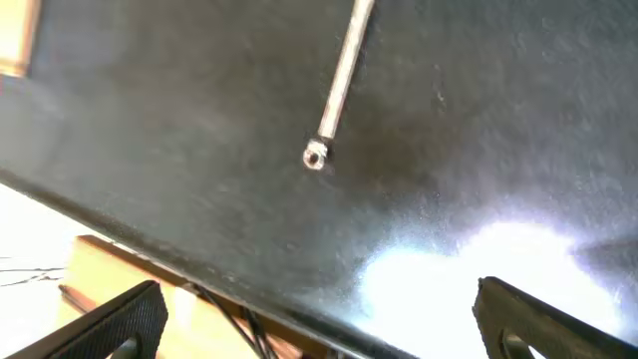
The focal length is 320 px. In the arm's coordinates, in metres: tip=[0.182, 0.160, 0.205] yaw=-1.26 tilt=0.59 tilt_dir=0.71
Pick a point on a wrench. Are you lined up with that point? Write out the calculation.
Wrench: pixel (315, 154)
Going straight down, the gripper lands at: (384, 237)
Error right in the picture ≈ -0.065 m
Error up in the picture ≈ 0.076 m
Picture right, in the arm's axes = (cos(yaw), sin(yaw)) = (cos(-1.26), sin(-1.26)) = (0.306, -0.952)
Picture up, in the arm's axes = (-sin(yaw), cos(yaw)) = (0.952, 0.306)
Move = error right × picture right + error up × picture up = -0.065 × (0.306, -0.952) + 0.076 × (0.952, 0.306) = (0.052, 0.085) m
Target = tip + move = (0.182, 0.160) + (0.052, 0.085) = (0.234, 0.245) m
Length of the move = √(0.052² + 0.085²) = 0.100 m
Lined up (within 0.02 m)? 0.100 ≥ 0.02, so no
